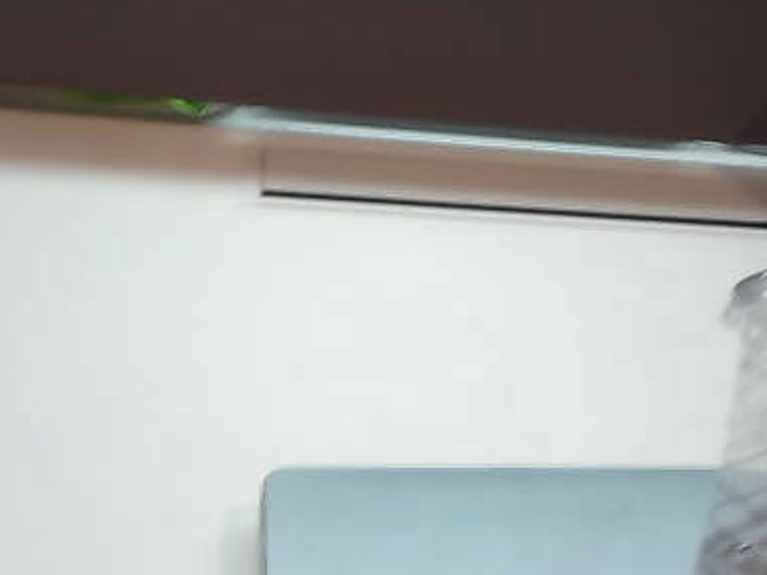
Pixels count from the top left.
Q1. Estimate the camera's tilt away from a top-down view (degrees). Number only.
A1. 62

